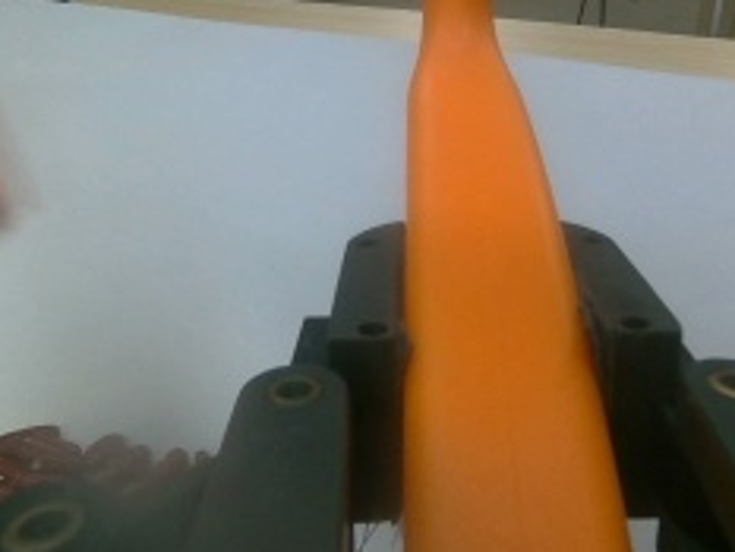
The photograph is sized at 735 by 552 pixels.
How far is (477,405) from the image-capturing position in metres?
0.077

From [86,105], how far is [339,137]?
15.2 centimetres

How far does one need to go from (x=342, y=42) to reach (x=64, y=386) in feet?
0.852

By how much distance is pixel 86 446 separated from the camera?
0.630 ft

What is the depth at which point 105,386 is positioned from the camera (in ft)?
0.682

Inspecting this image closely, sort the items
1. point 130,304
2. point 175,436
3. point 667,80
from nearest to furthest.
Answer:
1. point 175,436
2. point 130,304
3. point 667,80

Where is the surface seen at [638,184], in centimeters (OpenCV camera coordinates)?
(10.3, -3.5, 25.3)

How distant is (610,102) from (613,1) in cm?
117.2

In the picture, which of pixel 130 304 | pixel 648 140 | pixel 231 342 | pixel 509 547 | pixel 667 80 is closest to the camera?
pixel 509 547

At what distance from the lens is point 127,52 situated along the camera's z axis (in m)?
0.423

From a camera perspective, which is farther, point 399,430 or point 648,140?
point 648,140

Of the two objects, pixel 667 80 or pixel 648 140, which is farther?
pixel 667 80

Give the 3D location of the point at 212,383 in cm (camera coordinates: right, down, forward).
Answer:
(-4.4, 3.1, 20.4)

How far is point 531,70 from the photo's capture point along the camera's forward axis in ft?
1.106

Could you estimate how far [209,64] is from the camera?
0.393 m

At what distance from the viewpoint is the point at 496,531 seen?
0.067 m

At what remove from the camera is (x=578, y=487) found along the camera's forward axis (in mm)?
69

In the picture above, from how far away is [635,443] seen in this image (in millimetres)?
78

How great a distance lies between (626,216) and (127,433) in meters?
0.176

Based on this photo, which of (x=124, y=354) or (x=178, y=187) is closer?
(x=124, y=354)

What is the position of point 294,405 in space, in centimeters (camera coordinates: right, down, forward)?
(-0.7, 1.3, 7.0)

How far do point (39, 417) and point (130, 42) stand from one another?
0.304 meters
